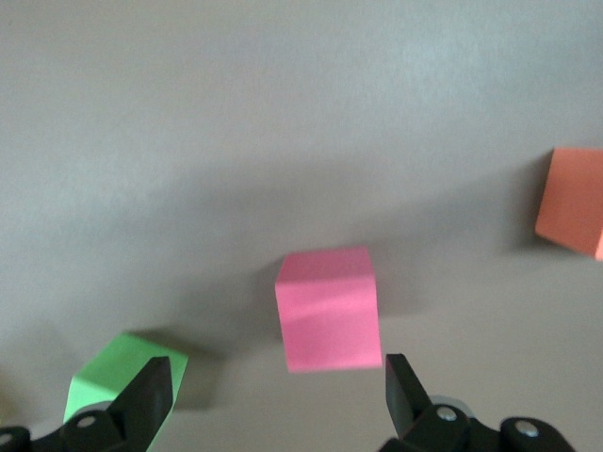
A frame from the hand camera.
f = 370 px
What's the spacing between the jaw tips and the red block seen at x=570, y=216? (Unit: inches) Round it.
Around 8 in, I'd say.
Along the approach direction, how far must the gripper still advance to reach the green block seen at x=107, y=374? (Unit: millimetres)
The green block seen at x=107, y=374: 87 mm.
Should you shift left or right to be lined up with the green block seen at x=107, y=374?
Left, no doubt.
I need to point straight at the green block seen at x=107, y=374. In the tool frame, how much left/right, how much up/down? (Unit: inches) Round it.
Go 5 in to the left and 2 in down.
